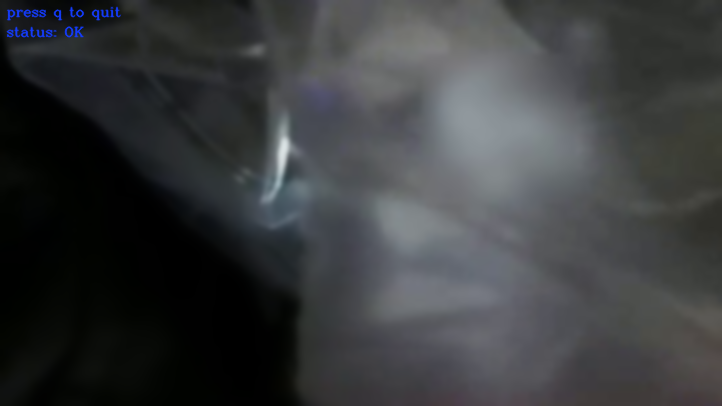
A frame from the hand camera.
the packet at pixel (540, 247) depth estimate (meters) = 0.153
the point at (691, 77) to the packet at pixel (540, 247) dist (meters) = 0.041
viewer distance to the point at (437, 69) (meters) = 0.161
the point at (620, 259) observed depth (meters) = 0.153
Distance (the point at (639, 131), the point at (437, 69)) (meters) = 0.034
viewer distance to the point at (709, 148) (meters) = 0.163
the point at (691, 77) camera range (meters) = 0.167
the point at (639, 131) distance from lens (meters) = 0.160
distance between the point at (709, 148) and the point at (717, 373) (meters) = 0.039
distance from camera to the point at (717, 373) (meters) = 0.145
